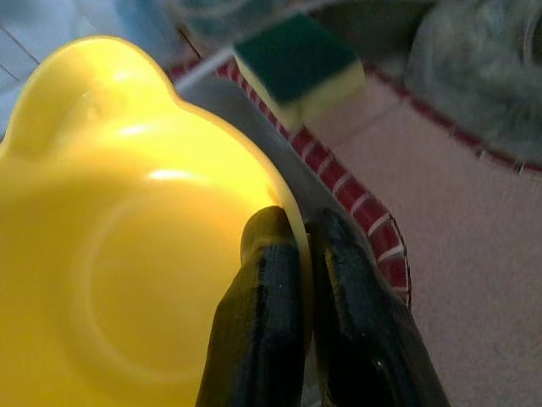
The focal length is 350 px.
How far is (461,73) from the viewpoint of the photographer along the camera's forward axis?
380 millimetres

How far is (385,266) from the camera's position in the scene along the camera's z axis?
0.601 ft

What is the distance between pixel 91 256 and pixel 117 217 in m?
0.020

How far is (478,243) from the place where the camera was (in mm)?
175

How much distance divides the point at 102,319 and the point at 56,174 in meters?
0.063

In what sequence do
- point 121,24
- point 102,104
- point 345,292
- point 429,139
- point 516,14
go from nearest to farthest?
1. point 345,292
2. point 102,104
3. point 429,139
4. point 121,24
5. point 516,14

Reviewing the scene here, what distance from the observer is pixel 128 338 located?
0.136m

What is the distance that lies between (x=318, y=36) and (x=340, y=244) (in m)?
0.231

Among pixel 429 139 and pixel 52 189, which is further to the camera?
pixel 429 139

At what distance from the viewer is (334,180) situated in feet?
0.727

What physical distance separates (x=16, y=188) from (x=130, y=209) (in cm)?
4.4

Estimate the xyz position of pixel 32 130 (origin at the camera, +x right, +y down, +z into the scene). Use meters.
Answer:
(-0.094, -0.029, 0.132)

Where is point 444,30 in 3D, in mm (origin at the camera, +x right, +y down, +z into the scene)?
(184, -190, 370)

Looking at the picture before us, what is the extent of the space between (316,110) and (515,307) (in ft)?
0.550

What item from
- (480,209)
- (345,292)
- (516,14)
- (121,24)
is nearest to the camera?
(345,292)

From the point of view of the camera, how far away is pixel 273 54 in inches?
10.35

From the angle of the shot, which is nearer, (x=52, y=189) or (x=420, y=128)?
(x=52, y=189)

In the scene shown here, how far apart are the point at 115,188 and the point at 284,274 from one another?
108 mm

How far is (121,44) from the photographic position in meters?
0.103

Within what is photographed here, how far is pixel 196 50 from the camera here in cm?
33.2

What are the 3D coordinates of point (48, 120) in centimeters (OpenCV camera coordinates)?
(-8.8, -3.3, 13.2)

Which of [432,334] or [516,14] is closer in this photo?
[432,334]

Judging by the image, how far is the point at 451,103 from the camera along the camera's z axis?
373 millimetres
